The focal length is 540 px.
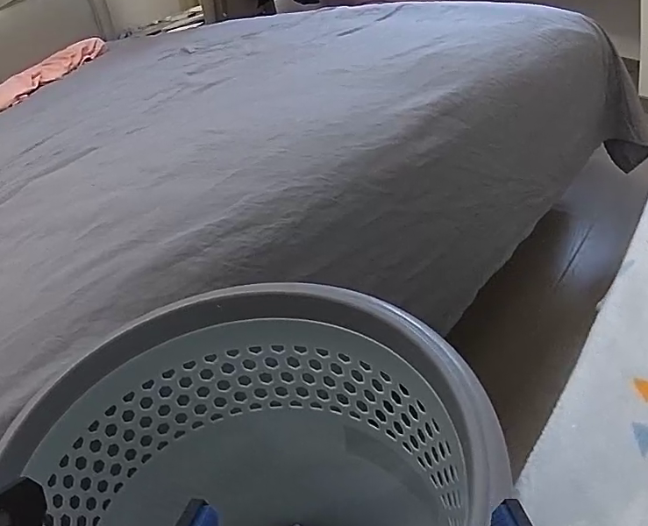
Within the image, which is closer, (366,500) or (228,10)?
(366,500)

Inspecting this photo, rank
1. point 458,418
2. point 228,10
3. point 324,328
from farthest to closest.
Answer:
point 228,10 → point 324,328 → point 458,418

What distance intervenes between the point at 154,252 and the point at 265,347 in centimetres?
12.0

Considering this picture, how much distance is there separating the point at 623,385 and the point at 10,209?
1.960 feet

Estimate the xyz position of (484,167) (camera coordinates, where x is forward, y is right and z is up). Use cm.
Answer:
(61.7, 18.6, 11.8)

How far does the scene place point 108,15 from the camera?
6.875 feet

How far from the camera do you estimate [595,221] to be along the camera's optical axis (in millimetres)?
1199

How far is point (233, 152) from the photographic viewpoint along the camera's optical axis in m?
0.482

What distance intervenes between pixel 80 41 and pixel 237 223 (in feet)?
6.892

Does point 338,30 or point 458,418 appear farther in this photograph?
point 338,30

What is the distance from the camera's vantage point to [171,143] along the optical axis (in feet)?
1.786

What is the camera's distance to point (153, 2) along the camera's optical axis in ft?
8.021

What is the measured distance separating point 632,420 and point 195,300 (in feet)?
0.795

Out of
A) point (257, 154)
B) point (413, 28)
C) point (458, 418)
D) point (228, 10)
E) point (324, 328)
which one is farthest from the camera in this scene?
point (228, 10)

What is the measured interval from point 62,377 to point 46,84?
5.966ft

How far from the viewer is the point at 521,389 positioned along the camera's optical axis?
83.5 centimetres

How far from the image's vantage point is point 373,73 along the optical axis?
619mm

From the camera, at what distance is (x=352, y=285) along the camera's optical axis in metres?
0.481

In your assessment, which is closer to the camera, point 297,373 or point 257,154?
point 297,373

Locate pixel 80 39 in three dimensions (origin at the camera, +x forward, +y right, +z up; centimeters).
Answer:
(200.9, -102.3, 100.6)

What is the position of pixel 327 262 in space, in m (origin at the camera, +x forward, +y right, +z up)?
(0.456, 0.003, 0.000)

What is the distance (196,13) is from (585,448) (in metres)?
2.122

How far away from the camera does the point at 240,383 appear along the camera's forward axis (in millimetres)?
336
